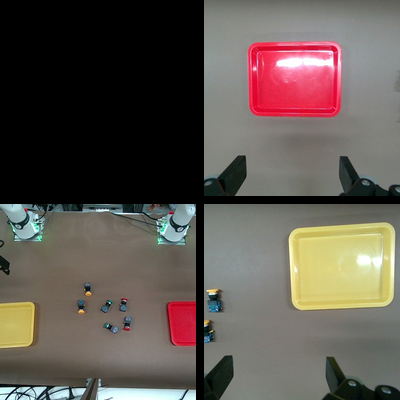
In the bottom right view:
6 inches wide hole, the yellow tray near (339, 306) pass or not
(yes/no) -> No.
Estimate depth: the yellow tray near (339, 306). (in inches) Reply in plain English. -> That's 20.7 inches.
